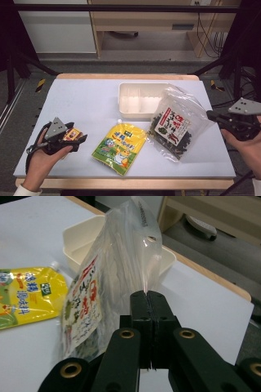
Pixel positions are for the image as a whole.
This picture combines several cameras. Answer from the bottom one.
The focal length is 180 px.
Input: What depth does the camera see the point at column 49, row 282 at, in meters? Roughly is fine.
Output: 0.39 meters
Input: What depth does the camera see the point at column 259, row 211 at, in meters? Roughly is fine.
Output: 1.13 meters
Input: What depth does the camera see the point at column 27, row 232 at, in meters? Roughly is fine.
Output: 0.51 meters
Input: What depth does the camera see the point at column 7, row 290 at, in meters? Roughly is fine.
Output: 0.35 meters
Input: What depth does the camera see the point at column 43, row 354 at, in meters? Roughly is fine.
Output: 0.30 meters
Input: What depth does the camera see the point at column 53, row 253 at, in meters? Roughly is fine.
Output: 0.46 meters
